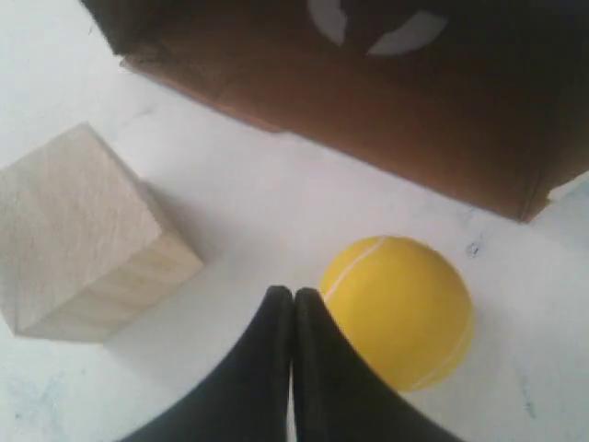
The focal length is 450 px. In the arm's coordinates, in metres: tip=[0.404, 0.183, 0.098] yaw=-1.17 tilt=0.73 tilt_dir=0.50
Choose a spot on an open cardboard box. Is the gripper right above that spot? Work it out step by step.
Open cardboard box: at (386, 121)
Spot straight below the gripper: (304, 345)
Error right in the picture ≈ 0.043 m
Error up in the picture ≈ 0.113 m
Picture right, in the arm's axes = (cos(yaw), sin(yaw)) = (cos(-1.17), sin(-1.17)) = (0.390, -0.921)
Picture up, in the arm's axes = (-sin(yaw), cos(yaw)) = (0.921, 0.390)
Move = error right × picture right + error up × picture up = 0.043 × (0.390, -0.921) + 0.113 × (0.921, 0.390) = (0.121, 0.004) m
New position = tip + move = (0.404, 0.183) + (0.121, 0.004) = (0.525, 0.187) m
Distance to move = √(0.121² + 0.004²) = 0.121 m
Lined up (within 0.02 m)? 0.121 ≥ 0.02, so no
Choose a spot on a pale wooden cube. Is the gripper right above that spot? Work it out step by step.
Pale wooden cube: at (84, 231)
Spot straight below the gripper: (304, 345)
Error right in the picture ≈ -0.076 m
Error up in the picture ≈ 0.034 m
Picture right, in the arm's axes = (cos(yaw), sin(yaw)) = (cos(-1.17), sin(-1.17)) = (0.390, -0.921)
Picture up, in the arm's axes = (-sin(yaw), cos(yaw)) = (0.921, 0.390)
Move = error right × picture right + error up × picture up = -0.076 × (0.390, -0.921) + 0.034 × (0.921, 0.390) = (0.002, 0.083) m
New position = tip + move = (0.404, 0.183) + (0.002, 0.083) = (0.406, 0.266) m
Distance to move = √(0.002² + 0.083²) = 0.083 m
Lined up (within 0.02 m)? 0.083 ≥ 0.02, so no
